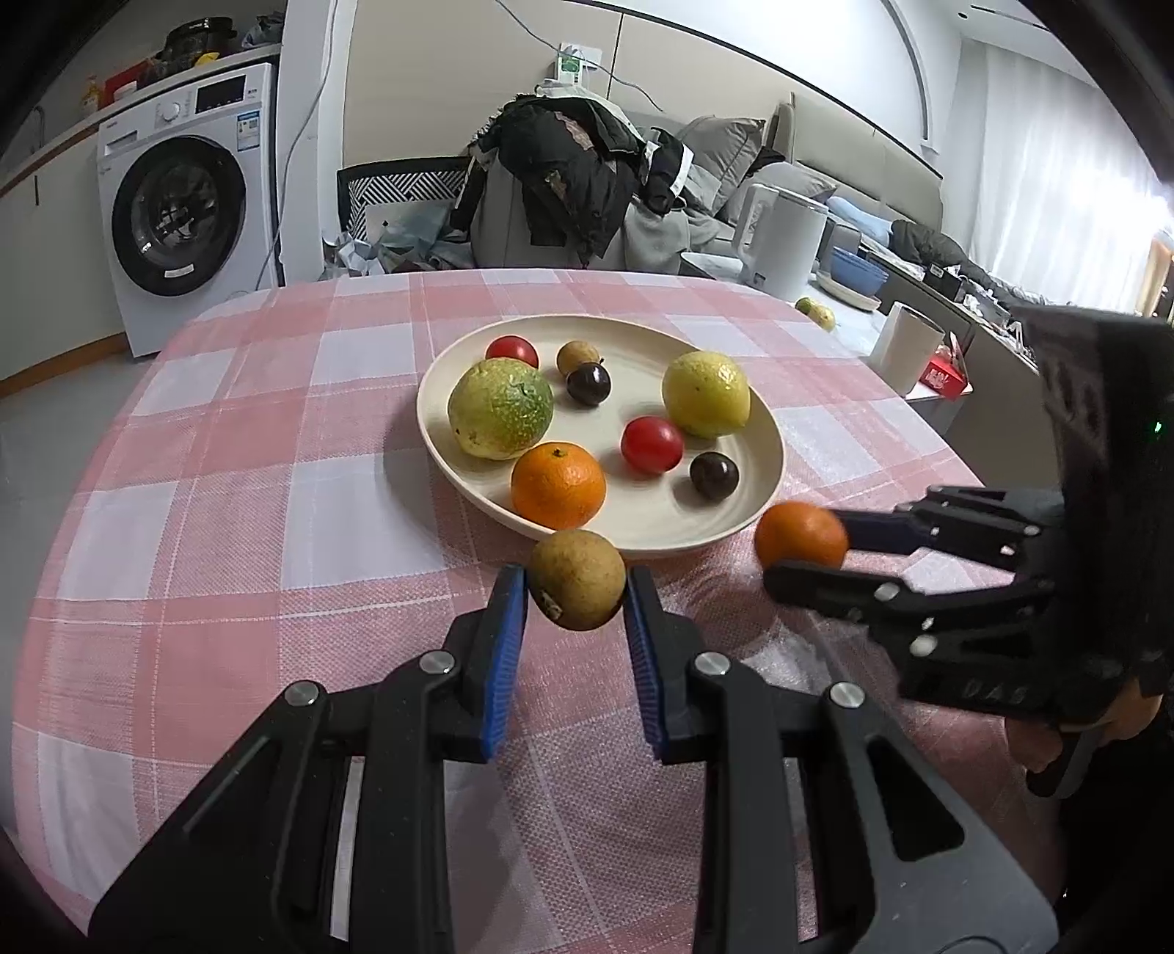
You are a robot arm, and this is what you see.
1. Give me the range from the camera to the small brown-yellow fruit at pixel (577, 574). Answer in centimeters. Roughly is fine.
11 centimeters
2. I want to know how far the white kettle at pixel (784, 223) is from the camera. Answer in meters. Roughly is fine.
0.71 meters
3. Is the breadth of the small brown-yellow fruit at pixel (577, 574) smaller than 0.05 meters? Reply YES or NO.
YES
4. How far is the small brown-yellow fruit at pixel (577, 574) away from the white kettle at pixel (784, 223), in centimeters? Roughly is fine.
87 centimeters
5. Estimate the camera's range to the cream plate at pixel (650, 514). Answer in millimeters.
209 millimeters
